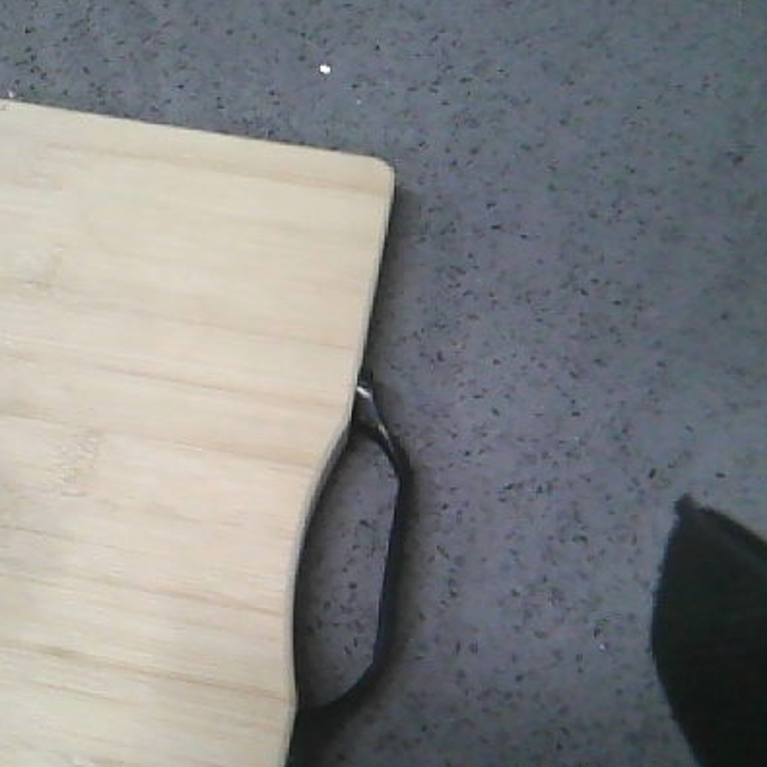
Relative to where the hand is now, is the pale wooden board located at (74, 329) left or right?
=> left
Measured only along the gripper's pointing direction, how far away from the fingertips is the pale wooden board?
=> 6.5 inches
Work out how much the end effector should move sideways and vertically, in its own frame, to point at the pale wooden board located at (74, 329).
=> 2.8 inches left, then 1.2 inches down
